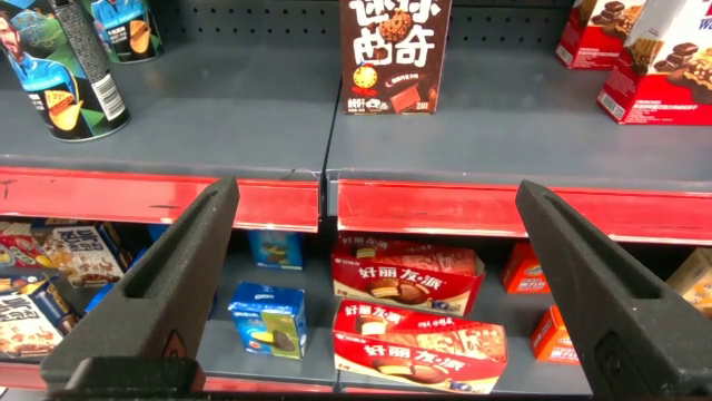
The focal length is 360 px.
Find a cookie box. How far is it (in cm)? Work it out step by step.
Position in the image: (441, 352)
Opposite edges: (334, 333), (505, 364)
Apparent size = sqrt((505 - 334)^2 + (364 - 333)^2) = 174 px
Physical size: about 22.4 cm
Distance from the camera = focal length * physical size / apparent size = 360 * 22.4 / 174 = 46.3 cm
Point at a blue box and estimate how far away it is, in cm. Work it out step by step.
Position in the image: (275, 245)
Opposite edges: (251, 250), (302, 250)
Apparent size = 302 - 251 = 51 px
Physical size: about 9.5 cm
Distance from the camera = focal length * physical size / apparent size = 360 * 9.5 / 51 = 67.1 cm
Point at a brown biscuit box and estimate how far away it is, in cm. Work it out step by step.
Position in the image: (394, 31)
Opposite edges: (343, 57), (443, 57)
Apparent size = 443 - 343 = 100 px
Physical size: about 8.3 cm
Distance from the camera = focal length * physical size / apparent size = 360 * 8.3 / 100 = 29.9 cm
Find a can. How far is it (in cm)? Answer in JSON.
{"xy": [48, 39], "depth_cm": 26.2}
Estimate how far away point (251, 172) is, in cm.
27.5
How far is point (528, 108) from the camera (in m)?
0.35
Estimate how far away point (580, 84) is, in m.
0.39
